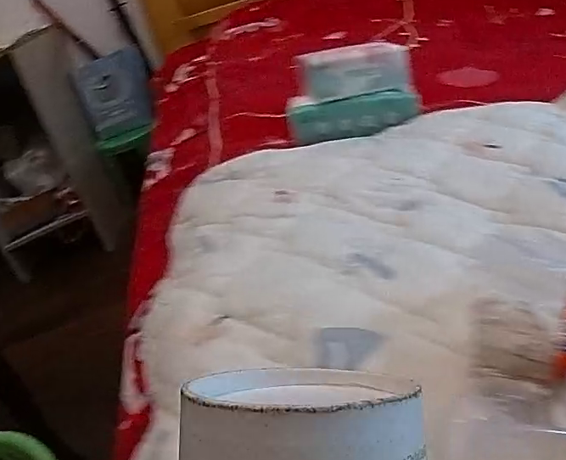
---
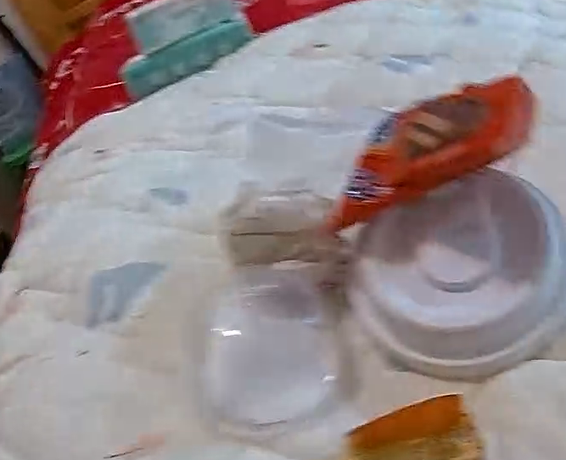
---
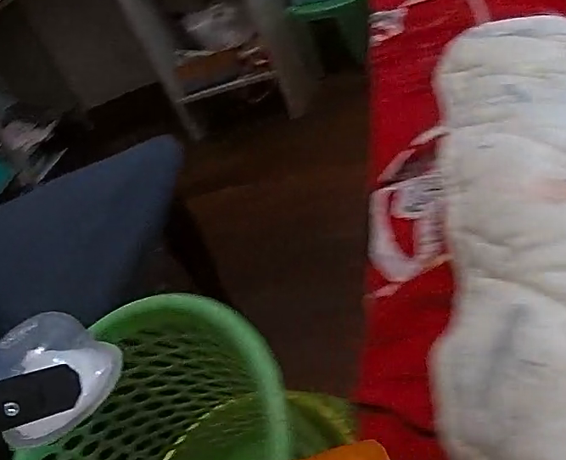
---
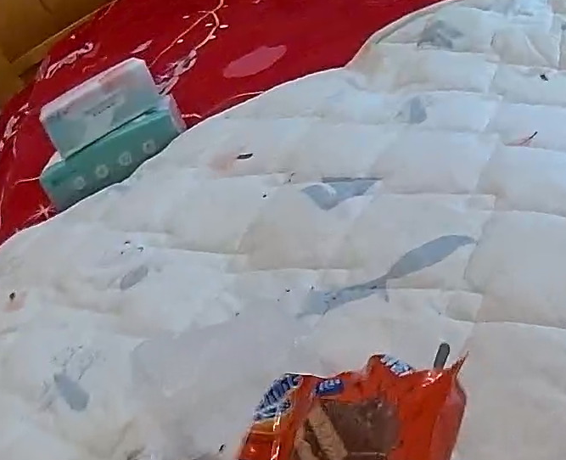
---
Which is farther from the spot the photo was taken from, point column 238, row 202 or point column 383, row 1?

Point column 383, row 1.

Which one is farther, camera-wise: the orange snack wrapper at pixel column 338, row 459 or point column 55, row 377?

Point column 55, row 377.

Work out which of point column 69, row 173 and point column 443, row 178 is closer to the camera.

Point column 443, row 178.

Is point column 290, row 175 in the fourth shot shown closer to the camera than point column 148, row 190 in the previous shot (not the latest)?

Yes.

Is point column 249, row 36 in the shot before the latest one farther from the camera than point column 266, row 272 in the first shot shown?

Yes.

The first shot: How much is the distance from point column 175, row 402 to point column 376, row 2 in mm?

Approximately 1271 millimetres.

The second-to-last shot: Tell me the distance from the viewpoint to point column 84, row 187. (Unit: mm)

Approximately 699 millimetres.

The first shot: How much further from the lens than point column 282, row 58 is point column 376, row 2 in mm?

Approximately 283 millimetres.

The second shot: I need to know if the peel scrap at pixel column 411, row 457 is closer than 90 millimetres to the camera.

No.

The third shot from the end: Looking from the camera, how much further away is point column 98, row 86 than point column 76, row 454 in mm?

Approximately 517 millimetres.

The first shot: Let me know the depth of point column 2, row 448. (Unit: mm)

Approximately 431 millimetres.

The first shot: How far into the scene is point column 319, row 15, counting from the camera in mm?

Approximately 1312 millimetres.

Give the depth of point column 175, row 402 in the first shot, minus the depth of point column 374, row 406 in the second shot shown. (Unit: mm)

142 millimetres.

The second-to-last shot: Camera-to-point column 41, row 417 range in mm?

Approximately 169 millimetres.

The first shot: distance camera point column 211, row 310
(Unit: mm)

Approximately 372 millimetres.

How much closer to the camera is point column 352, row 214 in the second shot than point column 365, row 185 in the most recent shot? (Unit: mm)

141 millimetres.

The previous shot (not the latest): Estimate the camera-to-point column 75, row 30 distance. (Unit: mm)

Approximately 1985 millimetres.

